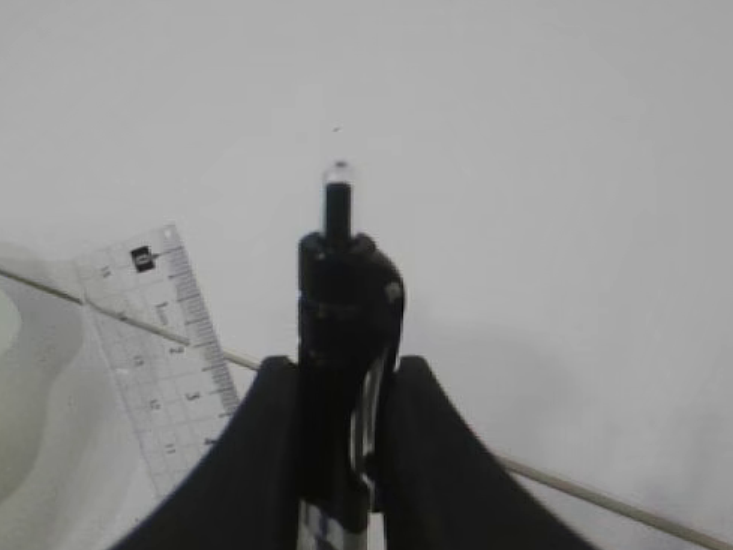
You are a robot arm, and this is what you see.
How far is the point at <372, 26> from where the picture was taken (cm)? Looks like 53.3 centimetres.
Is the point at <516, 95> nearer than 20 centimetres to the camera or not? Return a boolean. false
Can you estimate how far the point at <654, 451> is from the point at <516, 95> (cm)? Around 24.1 centimetres.
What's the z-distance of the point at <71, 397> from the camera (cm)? Roughly 34.2 centimetres from the viewpoint.
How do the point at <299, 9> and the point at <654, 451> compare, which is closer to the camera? The point at <654, 451> is closer.
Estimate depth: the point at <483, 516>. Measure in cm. It's about 7.6 centimetres away.
